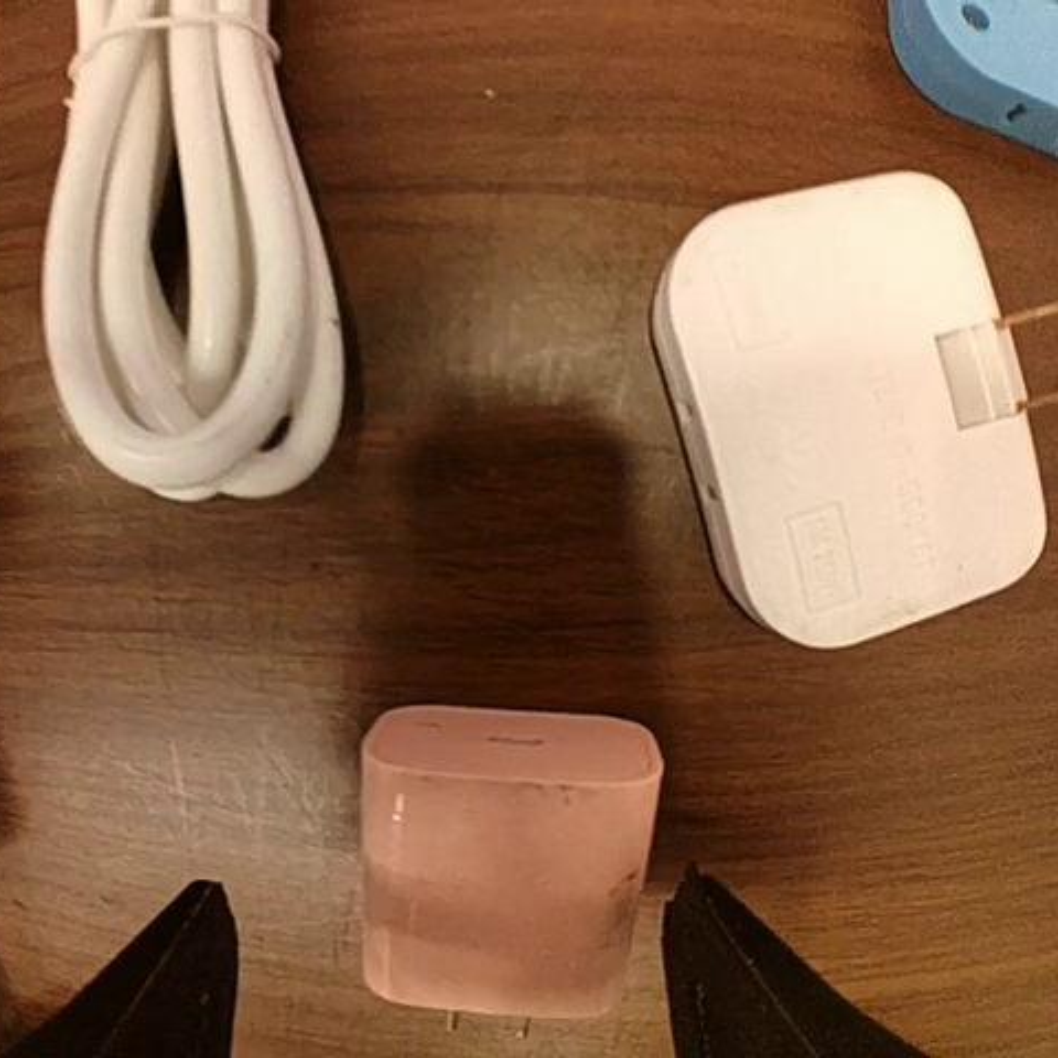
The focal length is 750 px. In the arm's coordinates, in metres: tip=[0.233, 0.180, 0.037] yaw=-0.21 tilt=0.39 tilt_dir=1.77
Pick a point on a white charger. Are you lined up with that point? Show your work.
White charger: pixel (836, 347)
Spot straight below the gripper: (453, 913)
Offset right in the picture ≈ 0.054 m
Offset up in the picture ≈ 0.078 m
Picture right, in the arm's axes = (cos(yaw), sin(yaw)) = (cos(-0.21), sin(-0.21)) = (0.978, -0.208)
Picture up, in the arm's axes = (-sin(yaw), cos(yaw)) = (0.208, 0.978)
Move = offset right × picture right + offset up × picture up = 0.054 × (0.978, -0.208) + 0.078 × (0.208, 0.978) = (0.069, 0.065) m
Target = tip + move = (0.233, 0.180) + (0.069, 0.065) = (0.302, 0.245) m
Distance to move = √(0.069² + 0.065²) = 0.095 m
Lined up (within 0.02 m)? 0.095 ≥ 0.02, so no
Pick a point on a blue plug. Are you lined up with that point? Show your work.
Blue plug: pixel (997, 67)
Spot straight below the gripper: (453, 913)
Offset right in the picture ≈ 0.093 m
Offset up in the picture ≈ 0.128 m
Picture right, in the arm's axes = (cos(yaw), sin(yaw)) = (cos(-0.21), sin(-0.21)) = (0.978, -0.208)
Picture up, in the arm's axes = (-sin(yaw), cos(yaw)) = (0.208, 0.978)
Move = offset right × picture right + offset up × picture up = 0.093 × (0.978, -0.208) + 0.128 × (0.208, 0.978) = (0.118, 0.106) m
Target = tip + move = (0.233, 0.180) + (0.118, 0.106) = (0.351, 0.286) m
Distance to move = √(0.118² + 0.106²) = 0.159 m
Lined up (within 0.02 m)? 0.159 ≥ 0.02, so no
